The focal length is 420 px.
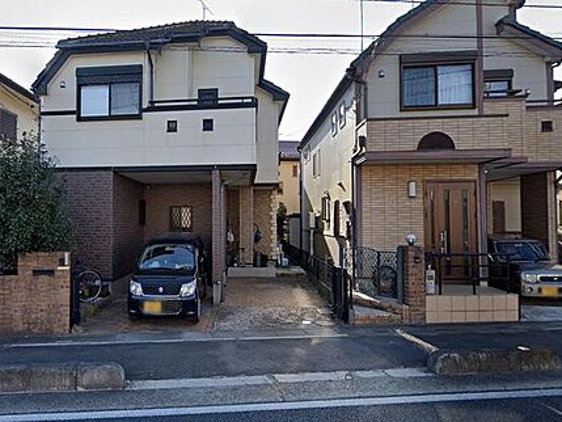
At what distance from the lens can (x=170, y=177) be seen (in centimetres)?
1214

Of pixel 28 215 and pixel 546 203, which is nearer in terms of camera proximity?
pixel 28 215

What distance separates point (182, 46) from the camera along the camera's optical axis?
12.7 m

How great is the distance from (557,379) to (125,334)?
21.5ft

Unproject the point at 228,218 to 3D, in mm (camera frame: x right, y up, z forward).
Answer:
(-1961, -268, 15502)

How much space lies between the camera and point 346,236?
496 inches

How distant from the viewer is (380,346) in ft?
22.5

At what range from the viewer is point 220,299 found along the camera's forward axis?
33.2 feet

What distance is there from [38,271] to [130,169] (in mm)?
3965

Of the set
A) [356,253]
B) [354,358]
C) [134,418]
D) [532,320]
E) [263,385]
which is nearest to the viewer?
[134,418]

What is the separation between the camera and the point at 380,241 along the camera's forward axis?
11.1 meters

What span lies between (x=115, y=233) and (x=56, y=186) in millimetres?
2870

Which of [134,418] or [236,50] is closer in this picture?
[134,418]

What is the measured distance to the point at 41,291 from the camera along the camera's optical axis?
7.36 metres

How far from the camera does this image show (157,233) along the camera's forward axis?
14163 mm

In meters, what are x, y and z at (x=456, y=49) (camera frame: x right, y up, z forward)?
(4.65, 4.31, 11.55)

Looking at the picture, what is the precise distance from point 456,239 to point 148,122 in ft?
27.5

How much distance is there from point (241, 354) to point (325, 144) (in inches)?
464

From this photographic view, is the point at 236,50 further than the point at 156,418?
Yes

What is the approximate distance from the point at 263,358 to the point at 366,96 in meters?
7.82

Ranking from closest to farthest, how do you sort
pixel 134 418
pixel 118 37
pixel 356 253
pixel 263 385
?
1. pixel 134 418
2. pixel 263 385
3. pixel 356 253
4. pixel 118 37

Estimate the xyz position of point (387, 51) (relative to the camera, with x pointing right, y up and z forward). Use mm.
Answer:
(2812, 4254, 11471)

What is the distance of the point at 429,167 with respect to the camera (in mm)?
11052
